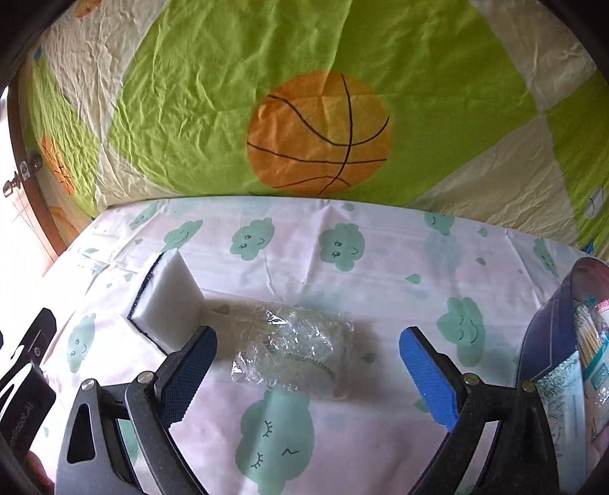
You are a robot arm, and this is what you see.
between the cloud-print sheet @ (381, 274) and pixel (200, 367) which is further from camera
the cloud-print sheet @ (381, 274)
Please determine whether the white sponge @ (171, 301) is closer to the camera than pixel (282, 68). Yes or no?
yes
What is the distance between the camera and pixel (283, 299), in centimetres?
17.7 centimetres
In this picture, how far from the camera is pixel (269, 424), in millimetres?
110 millimetres
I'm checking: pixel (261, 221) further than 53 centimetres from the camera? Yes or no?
no
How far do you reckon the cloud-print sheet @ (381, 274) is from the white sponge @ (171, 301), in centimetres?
16.2 centimetres
